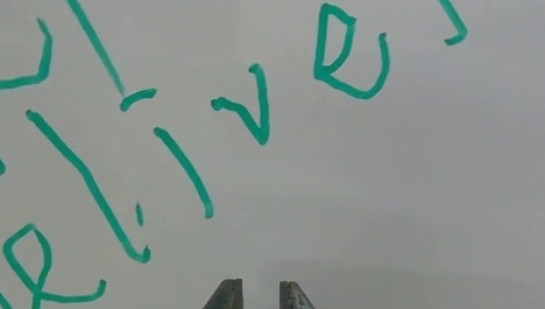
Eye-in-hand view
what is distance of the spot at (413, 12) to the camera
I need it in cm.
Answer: 15.3 centimetres or so.
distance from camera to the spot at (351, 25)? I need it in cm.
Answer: 15.2 centimetres from the camera.
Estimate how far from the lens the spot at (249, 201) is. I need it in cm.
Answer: That's 16.0 centimetres.
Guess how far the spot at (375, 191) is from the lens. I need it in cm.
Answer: About 16.5 centimetres from the camera.
